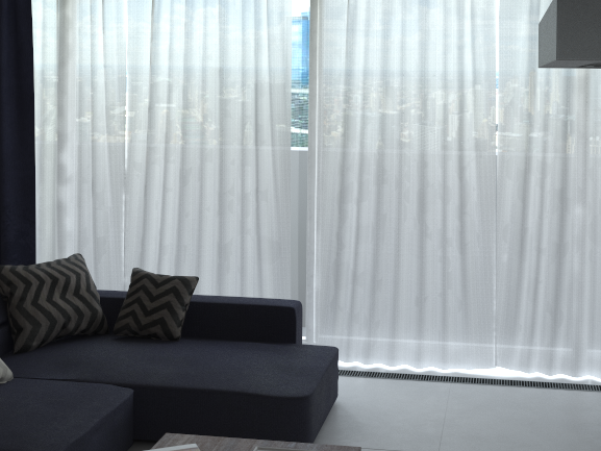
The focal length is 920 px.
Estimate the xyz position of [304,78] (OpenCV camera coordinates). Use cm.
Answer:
(2, -94, 589)

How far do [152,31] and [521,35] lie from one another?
2345 millimetres

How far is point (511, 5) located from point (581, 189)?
1182mm

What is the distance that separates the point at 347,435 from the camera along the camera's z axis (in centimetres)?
482

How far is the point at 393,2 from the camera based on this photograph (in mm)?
5525

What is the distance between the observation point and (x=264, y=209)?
595 centimetres

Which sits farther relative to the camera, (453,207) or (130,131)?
(130,131)

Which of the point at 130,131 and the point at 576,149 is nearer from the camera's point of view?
the point at 576,149

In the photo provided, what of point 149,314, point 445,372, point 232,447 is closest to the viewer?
point 232,447

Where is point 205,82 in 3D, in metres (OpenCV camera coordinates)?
(-0.61, -0.92, 5.91)

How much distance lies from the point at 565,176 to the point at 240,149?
204 cm

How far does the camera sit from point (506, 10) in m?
5.39

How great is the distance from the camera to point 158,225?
6.16m

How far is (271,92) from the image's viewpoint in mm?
5815

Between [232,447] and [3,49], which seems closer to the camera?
[232,447]

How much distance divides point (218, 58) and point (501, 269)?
2.23m

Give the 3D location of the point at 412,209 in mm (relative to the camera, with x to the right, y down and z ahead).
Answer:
(699, -96, 5742)

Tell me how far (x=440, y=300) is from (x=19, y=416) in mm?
2590

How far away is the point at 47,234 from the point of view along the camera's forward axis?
6.34 meters

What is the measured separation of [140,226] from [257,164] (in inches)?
36.3

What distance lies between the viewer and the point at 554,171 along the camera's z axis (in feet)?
18.1

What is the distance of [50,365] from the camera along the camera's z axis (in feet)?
16.2

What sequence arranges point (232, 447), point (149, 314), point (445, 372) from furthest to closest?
point (445, 372), point (149, 314), point (232, 447)
